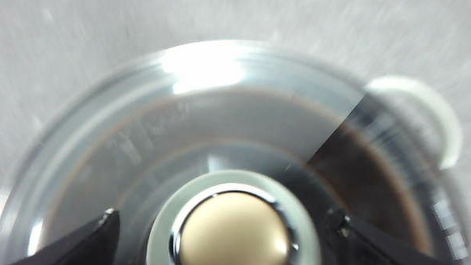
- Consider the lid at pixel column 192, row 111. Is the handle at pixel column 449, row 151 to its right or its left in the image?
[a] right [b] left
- a
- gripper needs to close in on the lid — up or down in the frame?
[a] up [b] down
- a
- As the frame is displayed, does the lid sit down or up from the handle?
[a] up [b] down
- a
